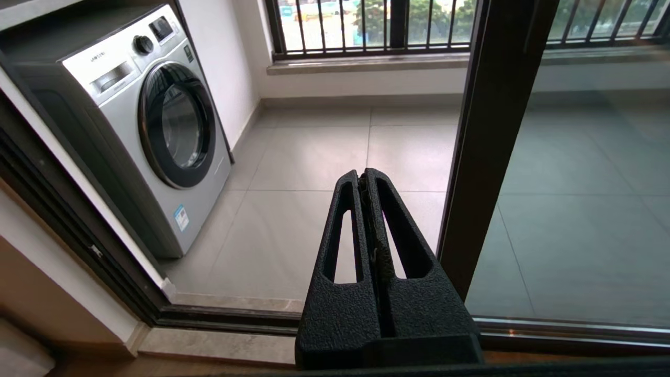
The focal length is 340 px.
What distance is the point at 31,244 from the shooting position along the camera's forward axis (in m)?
0.79

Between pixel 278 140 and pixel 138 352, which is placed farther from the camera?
pixel 278 140

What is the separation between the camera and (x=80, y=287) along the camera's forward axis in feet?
3.01

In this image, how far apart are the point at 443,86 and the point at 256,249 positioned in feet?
4.82

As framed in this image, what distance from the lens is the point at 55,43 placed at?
1.01m

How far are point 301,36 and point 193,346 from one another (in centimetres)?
177.9

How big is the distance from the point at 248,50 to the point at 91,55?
119.3 centimetres

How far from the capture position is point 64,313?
94.4cm

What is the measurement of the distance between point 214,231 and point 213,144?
38.9 centimetres

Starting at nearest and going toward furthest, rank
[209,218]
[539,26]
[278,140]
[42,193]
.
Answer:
[539,26] → [42,193] → [209,218] → [278,140]

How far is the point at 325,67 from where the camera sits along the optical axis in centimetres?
207.2

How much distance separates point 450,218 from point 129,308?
1034 millimetres

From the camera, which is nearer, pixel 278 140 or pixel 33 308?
pixel 33 308

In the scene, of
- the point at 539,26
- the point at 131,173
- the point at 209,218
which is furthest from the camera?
the point at 209,218

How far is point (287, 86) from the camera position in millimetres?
2194

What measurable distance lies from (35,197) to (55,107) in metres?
0.35

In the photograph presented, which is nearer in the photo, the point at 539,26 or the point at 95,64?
the point at 539,26

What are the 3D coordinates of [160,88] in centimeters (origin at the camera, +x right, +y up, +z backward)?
(-60.8, 34.1, -117.8)

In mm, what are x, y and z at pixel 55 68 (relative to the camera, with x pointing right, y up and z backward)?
(-736, 309, -892)

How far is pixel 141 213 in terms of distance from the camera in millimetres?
1237

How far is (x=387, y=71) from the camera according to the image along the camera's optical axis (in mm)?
2048

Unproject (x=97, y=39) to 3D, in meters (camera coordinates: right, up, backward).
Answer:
(-0.708, 0.439, -1.009)

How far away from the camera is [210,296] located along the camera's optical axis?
50.32 inches
